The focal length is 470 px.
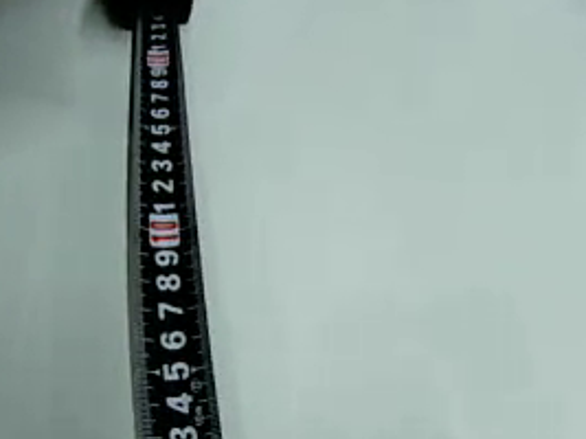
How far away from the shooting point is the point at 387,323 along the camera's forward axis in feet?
0.506

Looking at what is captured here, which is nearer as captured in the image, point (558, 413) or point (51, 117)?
point (558, 413)

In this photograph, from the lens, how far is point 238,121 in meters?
0.194

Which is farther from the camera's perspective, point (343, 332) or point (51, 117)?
point (51, 117)

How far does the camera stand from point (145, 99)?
0.193m

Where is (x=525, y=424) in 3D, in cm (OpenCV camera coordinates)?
(8.4, 7.1, 13.9)

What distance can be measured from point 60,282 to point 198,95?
0.332 ft

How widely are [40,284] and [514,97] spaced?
23.9 centimetres

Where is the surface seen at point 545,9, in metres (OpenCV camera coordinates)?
(0.188, -0.157, 0.283)

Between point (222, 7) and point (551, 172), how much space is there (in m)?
0.191

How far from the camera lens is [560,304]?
0.539 ft

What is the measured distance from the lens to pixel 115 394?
13.1 centimetres

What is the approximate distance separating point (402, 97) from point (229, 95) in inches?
3.18

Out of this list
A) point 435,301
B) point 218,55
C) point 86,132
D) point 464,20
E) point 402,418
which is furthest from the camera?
point 464,20

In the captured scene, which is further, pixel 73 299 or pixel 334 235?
pixel 334 235

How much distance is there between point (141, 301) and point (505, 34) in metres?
0.258

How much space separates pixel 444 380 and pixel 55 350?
13.2 cm

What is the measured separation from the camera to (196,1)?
9.42 inches

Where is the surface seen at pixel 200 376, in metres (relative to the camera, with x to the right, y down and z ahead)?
(-0.028, 0.048, 0.135)

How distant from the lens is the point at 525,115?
0.217 meters

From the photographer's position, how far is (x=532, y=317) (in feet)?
0.525

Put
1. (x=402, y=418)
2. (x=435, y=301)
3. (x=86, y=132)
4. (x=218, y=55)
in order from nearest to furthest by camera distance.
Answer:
1. (x=402, y=418)
2. (x=435, y=301)
3. (x=86, y=132)
4. (x=218, y=55)

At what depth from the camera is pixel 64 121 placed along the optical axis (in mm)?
187
